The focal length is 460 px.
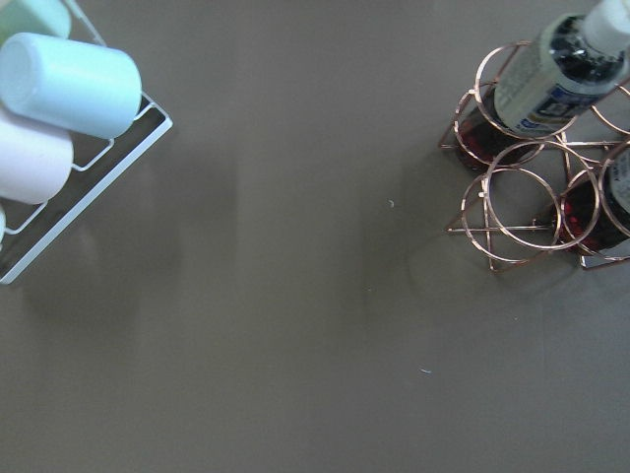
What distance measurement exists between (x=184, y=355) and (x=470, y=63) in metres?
0.42

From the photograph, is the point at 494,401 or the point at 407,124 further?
the point at 407,124

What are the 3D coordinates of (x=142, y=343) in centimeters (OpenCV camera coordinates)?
(-16.4, 9.9, 43.3)

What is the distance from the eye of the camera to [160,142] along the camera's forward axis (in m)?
0.48

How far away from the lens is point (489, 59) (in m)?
0.50

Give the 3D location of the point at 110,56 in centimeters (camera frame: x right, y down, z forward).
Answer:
(-16.3, -14.5, 36.4)

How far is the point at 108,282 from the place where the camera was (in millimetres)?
445

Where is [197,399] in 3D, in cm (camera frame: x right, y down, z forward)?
(-10.9, 14.7, 42.1)

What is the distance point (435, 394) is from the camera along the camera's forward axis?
16.58 inches

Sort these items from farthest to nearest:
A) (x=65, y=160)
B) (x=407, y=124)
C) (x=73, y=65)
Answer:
1. (x=407, y=124)
2. (x=65, y=160)
3. (x=73, y=65)

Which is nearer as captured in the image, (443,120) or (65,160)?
(65,160)

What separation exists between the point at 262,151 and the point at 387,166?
13.0cm

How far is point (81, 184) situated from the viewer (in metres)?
0.46

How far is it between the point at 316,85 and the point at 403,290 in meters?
0.23

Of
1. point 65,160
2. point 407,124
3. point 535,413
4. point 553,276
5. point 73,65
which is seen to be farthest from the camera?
point 407,124

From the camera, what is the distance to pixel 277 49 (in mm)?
501

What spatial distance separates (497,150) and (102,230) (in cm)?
38.4

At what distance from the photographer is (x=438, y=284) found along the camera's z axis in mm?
444

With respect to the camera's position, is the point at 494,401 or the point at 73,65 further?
the point at 494,401

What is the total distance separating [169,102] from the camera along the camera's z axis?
48.7 cm

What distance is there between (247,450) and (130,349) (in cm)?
14.4

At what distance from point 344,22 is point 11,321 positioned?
0.46m

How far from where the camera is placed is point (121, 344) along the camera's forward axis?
43.2cm
